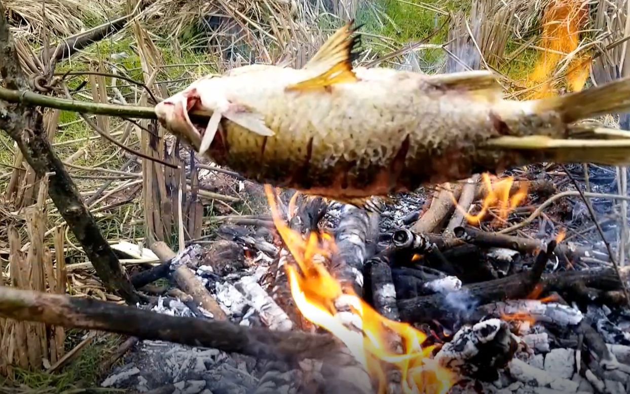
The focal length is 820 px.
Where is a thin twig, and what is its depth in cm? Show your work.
Location: (116, 142)
Edge pixels: (63, 86), (176, 168)
Size in the image = √((176 - 63)² + (168 - 86)²) = 140 px
Physical size ≈ 13.2 cm
Depth = focal length · physical size / size in the image = 820 · 13.2 / 140 = 77.3 cm
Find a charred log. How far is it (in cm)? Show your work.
Location: (521, 243)
Edge pixels: (455, 233), (607, 257)
Size in the image = √((607 - 455)² + (257 - 233)²) = 154 px
Physical size ≈ 18.7 cm
Depth = focal length · physical size / size in the image = 820 · 18.7 / 154 = 99.6 cm
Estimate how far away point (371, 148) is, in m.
0.58
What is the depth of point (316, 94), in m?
0.59
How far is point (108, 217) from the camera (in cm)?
116.3
